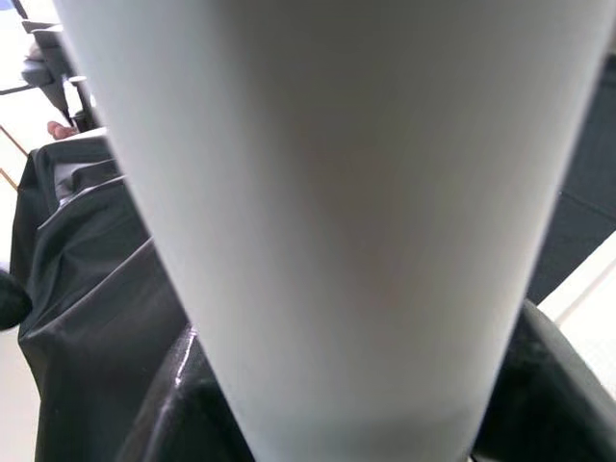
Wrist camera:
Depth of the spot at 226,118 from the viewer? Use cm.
About 4.4cm

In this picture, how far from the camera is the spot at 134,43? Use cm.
About 4.2cm

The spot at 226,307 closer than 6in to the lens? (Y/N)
Y

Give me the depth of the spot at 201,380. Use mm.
About 61mm

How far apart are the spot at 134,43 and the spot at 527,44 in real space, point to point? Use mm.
About 43mm

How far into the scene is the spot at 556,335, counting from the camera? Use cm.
About 6.3cm

